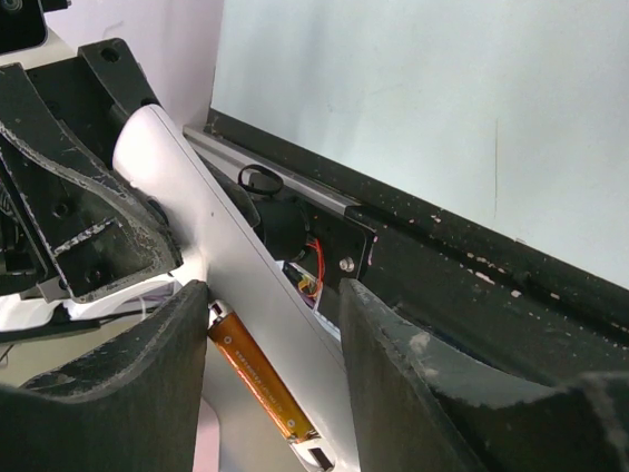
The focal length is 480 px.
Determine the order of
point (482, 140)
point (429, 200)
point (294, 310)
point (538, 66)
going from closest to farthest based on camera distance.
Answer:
point (294, 310) → point (538, 66) → point (482, 140) → point (429, 200)

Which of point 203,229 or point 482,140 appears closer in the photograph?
point 203,229

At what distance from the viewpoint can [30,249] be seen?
27.3 cm

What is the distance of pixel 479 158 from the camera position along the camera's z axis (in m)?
0.353

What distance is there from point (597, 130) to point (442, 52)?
0.128m

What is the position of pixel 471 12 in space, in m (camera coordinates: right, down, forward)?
(0.111, -0.159, 0.348)

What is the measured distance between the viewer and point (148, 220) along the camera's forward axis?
140 mm

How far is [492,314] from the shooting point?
0.353 m

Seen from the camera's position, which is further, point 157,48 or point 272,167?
point 157,48

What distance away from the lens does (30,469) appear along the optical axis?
0.148 ft

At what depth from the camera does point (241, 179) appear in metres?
0.537

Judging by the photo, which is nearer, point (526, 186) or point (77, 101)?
point (77, 101)

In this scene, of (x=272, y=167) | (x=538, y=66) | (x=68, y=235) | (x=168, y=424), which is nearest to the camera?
(x=168, y=424)

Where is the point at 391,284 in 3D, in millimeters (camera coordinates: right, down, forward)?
(66, 42, 423)

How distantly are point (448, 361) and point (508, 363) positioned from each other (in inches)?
11.40

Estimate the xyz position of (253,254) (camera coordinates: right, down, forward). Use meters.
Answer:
(-0.018, 0.005, 0.142)

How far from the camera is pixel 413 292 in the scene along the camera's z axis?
404 mm

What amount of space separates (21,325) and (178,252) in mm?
403

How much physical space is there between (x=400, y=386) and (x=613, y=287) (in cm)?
27.1

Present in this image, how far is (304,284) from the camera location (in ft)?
1.645

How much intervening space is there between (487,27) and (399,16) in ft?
0.275

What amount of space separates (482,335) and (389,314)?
273mm

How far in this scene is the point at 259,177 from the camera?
20.67 inches
